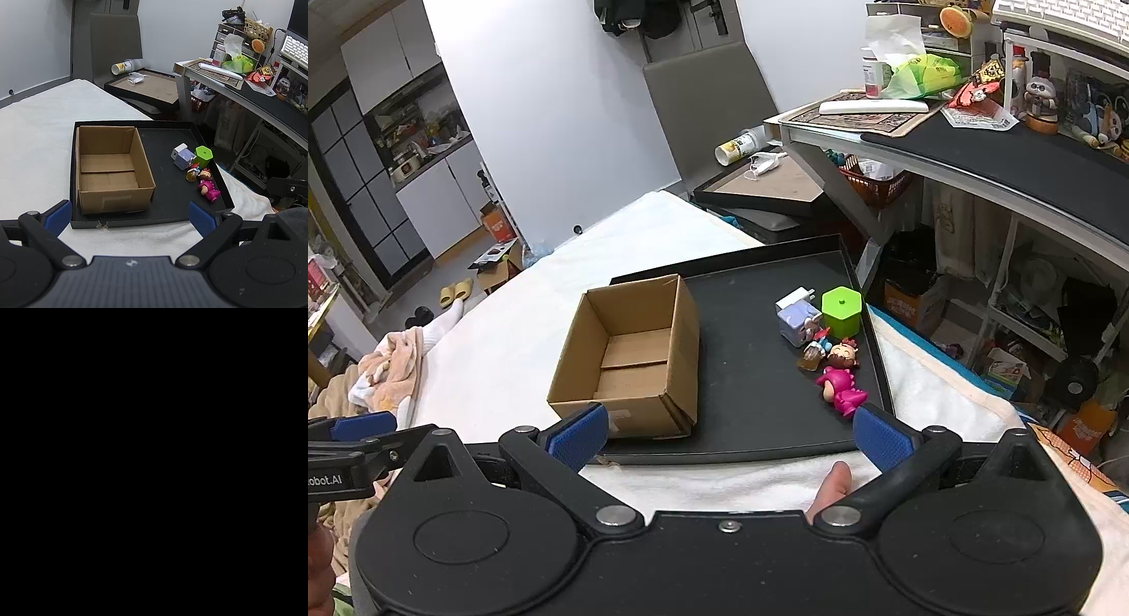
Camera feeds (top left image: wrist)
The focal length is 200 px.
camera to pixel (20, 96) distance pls roughly 53.6 in
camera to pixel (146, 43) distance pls roughly 43.2 in
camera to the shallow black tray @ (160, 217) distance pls roughly 17.1 in
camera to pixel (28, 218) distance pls roughly 3.1 in
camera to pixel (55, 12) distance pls roughly 46.5 in
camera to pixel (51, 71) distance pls roughly 59.8 in
